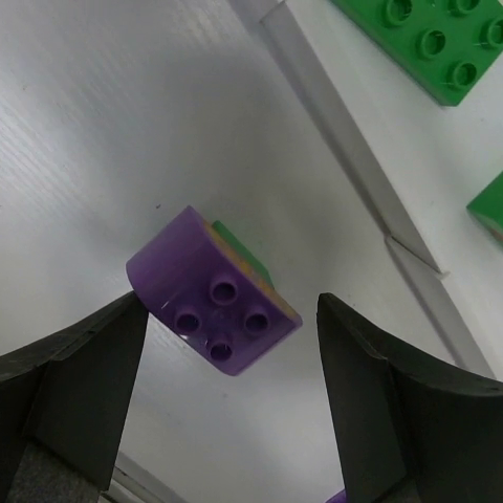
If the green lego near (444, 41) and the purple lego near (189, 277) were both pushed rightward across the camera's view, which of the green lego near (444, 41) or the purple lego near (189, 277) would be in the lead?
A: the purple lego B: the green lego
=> B
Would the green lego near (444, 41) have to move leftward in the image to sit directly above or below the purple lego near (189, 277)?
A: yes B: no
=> A
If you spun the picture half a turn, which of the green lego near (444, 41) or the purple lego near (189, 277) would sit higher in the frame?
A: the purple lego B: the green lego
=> A
